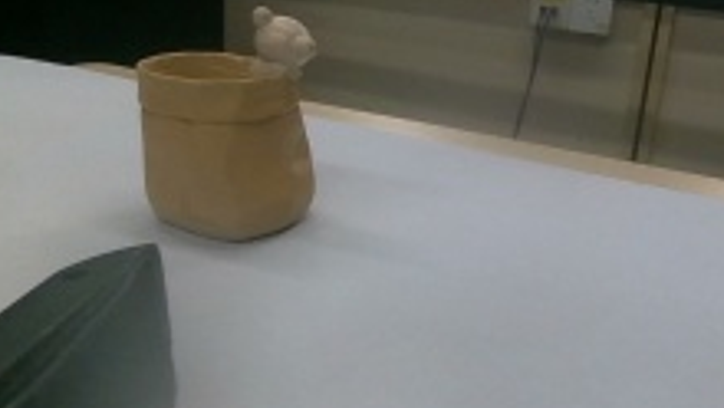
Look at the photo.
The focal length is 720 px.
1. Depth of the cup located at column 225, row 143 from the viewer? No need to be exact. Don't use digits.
thirty-four centimetres
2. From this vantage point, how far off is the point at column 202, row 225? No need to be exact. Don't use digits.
thirty-five centimetres
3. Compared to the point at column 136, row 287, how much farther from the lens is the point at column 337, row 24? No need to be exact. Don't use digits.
one hundred sixty-three centimetres
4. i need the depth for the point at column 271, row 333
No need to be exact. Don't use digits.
twenty-eight centimetres
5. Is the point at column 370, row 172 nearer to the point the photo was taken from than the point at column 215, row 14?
yes
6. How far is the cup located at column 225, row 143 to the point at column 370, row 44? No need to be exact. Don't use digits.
one hundred forty centimetres
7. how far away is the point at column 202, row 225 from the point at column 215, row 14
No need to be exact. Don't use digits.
one hundred twenty-seven centimetres
